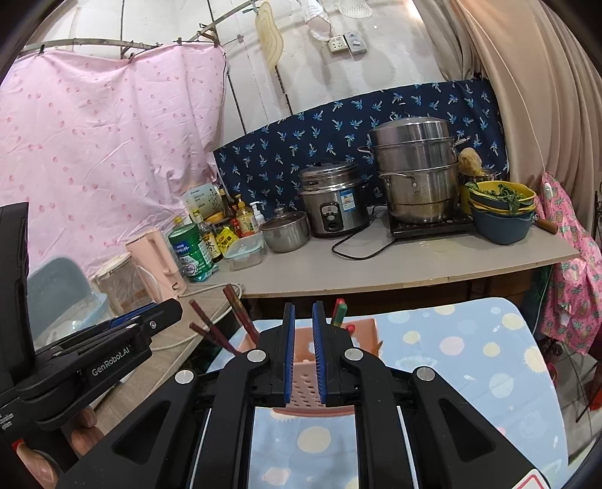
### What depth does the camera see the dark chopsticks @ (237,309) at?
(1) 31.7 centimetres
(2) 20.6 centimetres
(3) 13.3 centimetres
(1)

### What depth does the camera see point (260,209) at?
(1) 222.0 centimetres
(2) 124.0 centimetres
(2)

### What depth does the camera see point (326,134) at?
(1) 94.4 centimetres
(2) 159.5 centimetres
(1)

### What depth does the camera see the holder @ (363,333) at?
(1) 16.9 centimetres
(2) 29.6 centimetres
(2)

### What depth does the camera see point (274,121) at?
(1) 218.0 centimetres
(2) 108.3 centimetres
(2)

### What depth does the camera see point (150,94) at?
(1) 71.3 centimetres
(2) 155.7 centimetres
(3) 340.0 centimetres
(1)

